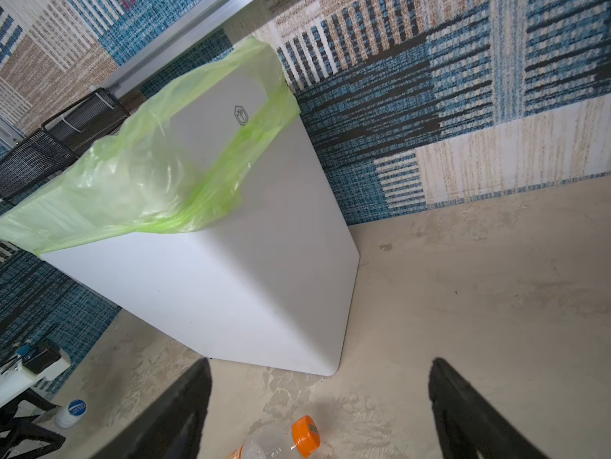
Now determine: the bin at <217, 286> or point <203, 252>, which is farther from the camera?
Depth comparison of the bin at <217, 286> and point <203, 252>: the farther is the bin at <217, 286>.
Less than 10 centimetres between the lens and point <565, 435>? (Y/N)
N
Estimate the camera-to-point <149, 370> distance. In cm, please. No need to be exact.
In camera coordinates, point <149, 370> has a depth of 51 centimetres.
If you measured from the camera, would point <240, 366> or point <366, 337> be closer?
Of the two, point <240, 366> and point <366, 337>, the one nearest the camera is point <366, 337>.
